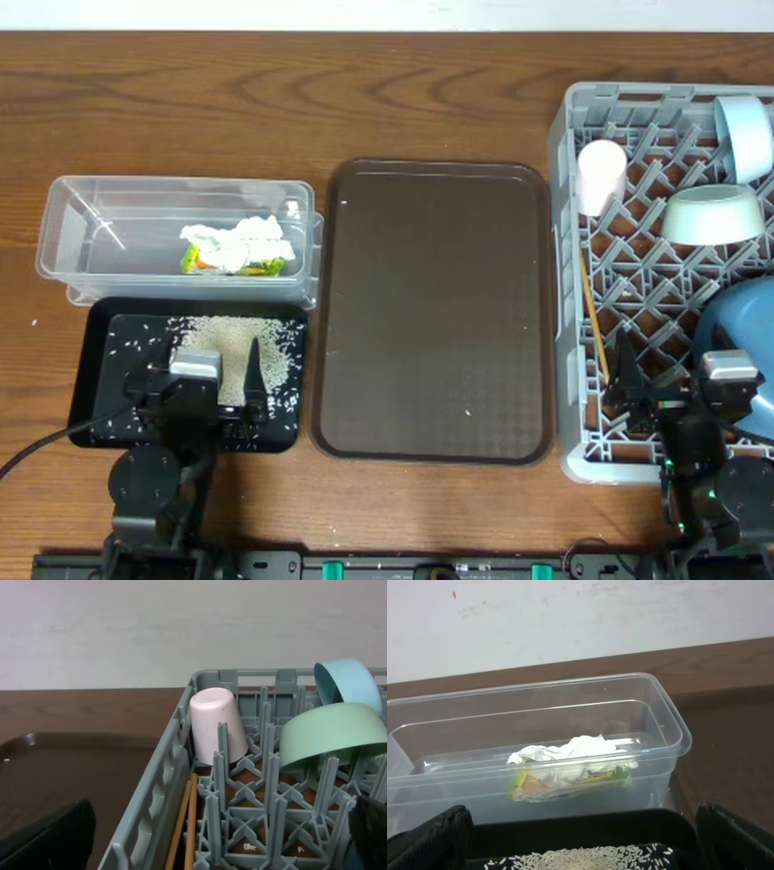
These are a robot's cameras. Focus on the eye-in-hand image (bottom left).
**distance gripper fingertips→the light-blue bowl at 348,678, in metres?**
Around 0.29 metres, I'd say.

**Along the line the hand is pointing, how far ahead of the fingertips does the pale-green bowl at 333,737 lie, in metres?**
0.14 metres ahead.

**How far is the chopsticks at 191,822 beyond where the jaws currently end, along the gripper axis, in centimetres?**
That'd be 13 centimetres.

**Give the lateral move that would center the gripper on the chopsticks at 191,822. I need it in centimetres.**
Around 3 centimetres left.

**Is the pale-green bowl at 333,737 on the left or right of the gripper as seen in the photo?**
Right, no doubt.

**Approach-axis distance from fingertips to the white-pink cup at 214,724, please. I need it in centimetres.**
Still 22 centimetres.

